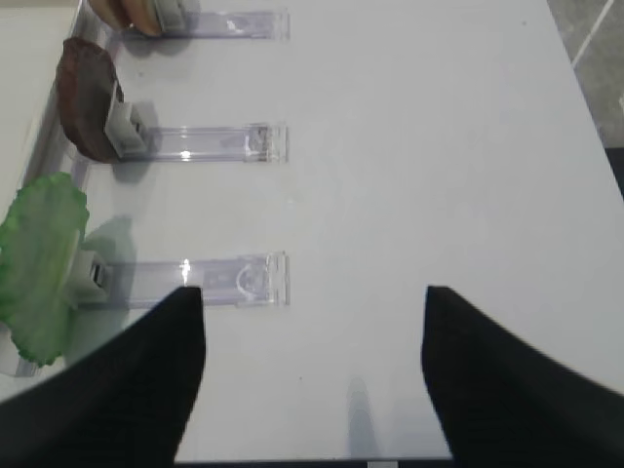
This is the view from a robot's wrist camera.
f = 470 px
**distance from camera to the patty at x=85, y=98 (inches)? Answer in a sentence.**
The patty at x=85, y=98 appears at a camera distance of 13.2 inches.

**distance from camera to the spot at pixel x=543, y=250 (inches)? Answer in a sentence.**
The spot at pixel x=543, y=250 appears at a camera distance of 14.4 inches.

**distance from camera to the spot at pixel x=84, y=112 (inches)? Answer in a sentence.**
The spot at pixel x=84, y=112 appears at a camera distance of 13.2 inches.

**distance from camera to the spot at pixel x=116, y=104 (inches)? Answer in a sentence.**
The spot at pixel x=116, y=104 appears at a camera distance of 14.7 inches.

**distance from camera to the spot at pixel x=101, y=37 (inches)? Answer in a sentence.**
The spot at pixel x=101, y=37 appears at a camera distance of 18.6 inches.

